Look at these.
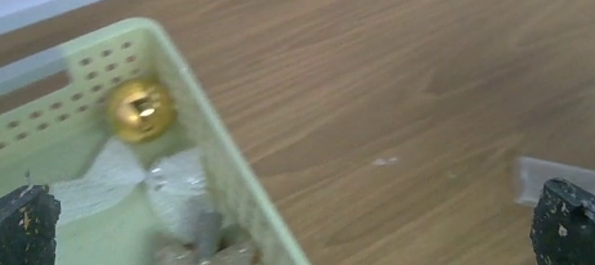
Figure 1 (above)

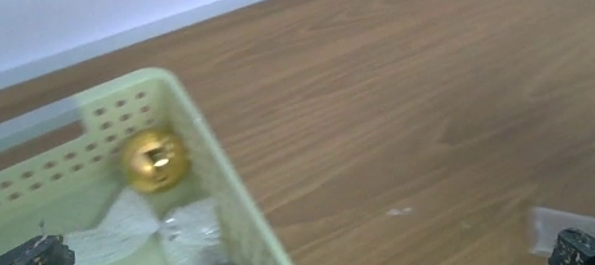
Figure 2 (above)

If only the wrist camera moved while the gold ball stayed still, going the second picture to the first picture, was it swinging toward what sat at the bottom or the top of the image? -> the bottom
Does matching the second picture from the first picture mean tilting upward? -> yes
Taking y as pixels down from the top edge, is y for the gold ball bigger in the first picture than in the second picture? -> no
